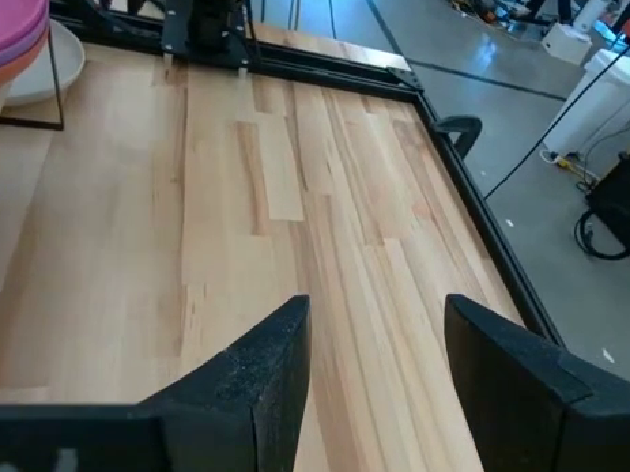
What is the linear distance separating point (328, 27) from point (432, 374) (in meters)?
2.974

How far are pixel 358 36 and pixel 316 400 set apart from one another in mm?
3079

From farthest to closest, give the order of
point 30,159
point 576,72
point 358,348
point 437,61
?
1. point 576,72
2. point 437,61
3. point 30,159
4. point 358,348

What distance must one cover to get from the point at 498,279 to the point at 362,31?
2.977m

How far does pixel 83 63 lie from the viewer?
1.818 feet

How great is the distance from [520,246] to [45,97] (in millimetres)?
1981

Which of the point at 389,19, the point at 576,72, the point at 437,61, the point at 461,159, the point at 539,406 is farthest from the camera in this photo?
the point at 576,72

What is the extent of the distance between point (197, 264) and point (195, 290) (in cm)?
3.1

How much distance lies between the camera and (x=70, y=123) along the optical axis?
0.519 m

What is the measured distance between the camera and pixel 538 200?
7.674ft

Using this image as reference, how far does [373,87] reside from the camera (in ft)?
2.498

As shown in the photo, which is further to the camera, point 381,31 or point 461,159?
point 381,31

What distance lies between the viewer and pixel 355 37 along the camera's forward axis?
9.856 feet

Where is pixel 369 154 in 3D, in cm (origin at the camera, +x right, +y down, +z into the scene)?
(8.2, -12.1, 65.0)

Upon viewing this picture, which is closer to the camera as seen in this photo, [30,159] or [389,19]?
[30,159]

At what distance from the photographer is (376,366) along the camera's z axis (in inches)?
16.63

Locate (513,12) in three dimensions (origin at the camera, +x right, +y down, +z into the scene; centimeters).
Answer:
(198.7, -222.8, 424.7)

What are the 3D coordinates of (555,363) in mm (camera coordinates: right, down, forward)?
(38, 20, 67)

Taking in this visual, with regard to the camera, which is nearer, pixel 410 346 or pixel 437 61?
pixel 410 346

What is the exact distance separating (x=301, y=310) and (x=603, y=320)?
2182 millimetres

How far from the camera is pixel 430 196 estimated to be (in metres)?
0.626

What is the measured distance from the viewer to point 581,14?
13.211 feet

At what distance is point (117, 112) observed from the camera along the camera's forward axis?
552 mm
